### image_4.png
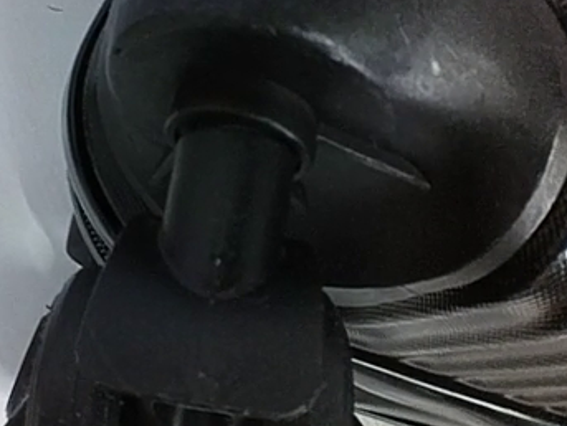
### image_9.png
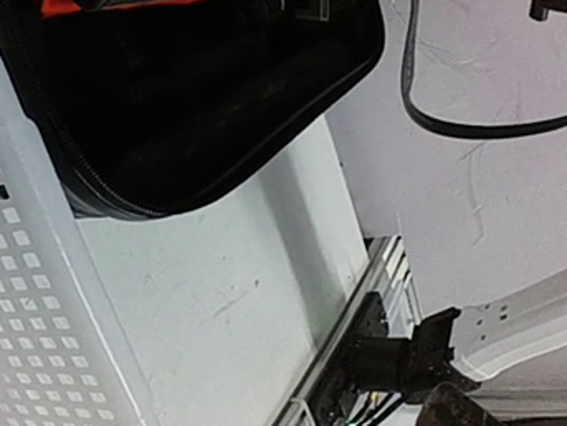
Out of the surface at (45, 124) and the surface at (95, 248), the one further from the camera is the surface at (95, 248).
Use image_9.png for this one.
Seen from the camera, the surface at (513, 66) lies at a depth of 57.2 cm.
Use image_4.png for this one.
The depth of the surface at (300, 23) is 6.3 cm.
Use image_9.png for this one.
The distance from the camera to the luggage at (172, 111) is 34.2 cm.
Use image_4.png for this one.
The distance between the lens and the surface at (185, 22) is 6.4 cm.
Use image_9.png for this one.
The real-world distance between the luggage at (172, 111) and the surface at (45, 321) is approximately 16.3 cm.
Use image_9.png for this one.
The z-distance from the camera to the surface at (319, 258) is 61.8 cm.
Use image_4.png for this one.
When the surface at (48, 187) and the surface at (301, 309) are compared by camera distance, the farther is the surface at (48, 187).
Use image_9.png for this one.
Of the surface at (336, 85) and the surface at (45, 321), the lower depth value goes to the surface at (45, 321).
